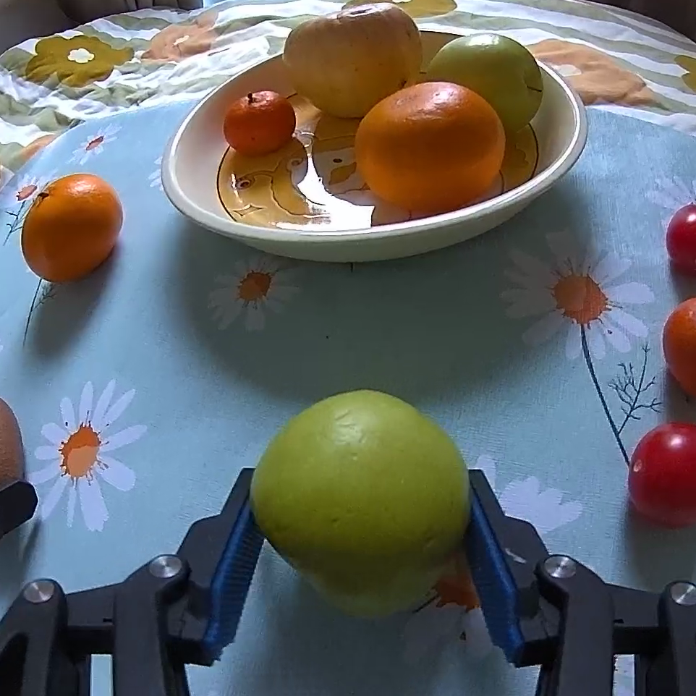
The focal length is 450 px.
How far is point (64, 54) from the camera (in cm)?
76.4
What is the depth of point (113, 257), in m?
0.207
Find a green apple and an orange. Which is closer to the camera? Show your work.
Green apple: at (359, 494), depth ≈ 8.4 cm
Orange: at (431, 145), depth ≈ 13.5 cm
Compare the depths: 8.4 < 13.5
Answer: green apple
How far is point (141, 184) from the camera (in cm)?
23.7
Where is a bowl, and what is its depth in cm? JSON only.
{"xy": [299, 200], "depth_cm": 18.9}
